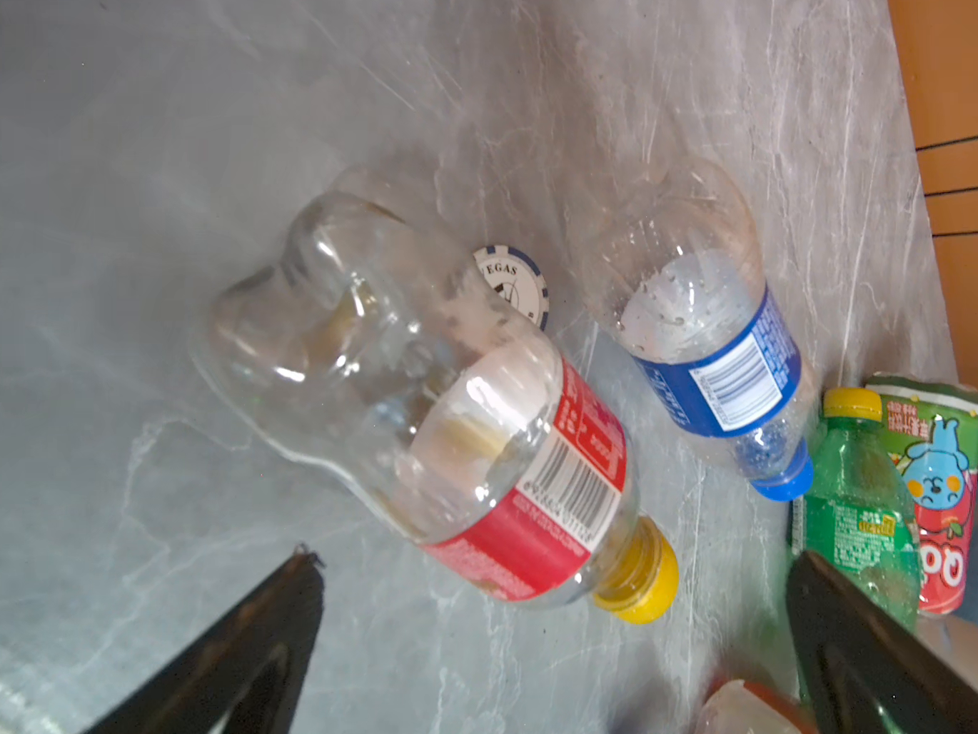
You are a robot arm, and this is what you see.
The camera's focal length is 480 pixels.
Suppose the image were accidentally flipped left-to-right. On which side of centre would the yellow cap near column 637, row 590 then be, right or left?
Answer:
Left.
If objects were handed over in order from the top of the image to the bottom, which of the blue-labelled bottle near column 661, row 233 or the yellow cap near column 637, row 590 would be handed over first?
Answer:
The blue-labelled bottle.
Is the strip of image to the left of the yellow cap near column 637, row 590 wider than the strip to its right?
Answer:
Yes.
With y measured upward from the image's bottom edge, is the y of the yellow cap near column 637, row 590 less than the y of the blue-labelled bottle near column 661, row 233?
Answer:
Yes.
